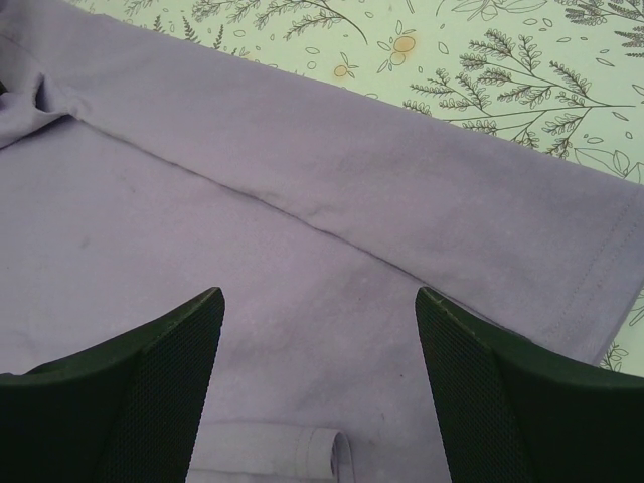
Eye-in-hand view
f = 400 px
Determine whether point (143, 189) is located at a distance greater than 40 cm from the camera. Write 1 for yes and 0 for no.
0
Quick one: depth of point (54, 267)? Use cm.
Looks like 31.4 cm.
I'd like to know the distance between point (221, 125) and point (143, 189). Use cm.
~7.9 cm
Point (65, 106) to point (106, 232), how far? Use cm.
About 13.4 cm, straight-line.
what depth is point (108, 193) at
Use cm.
I'd say 30.8 cm.
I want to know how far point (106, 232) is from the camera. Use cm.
The camera is 30.1 cm from point (106, 232).
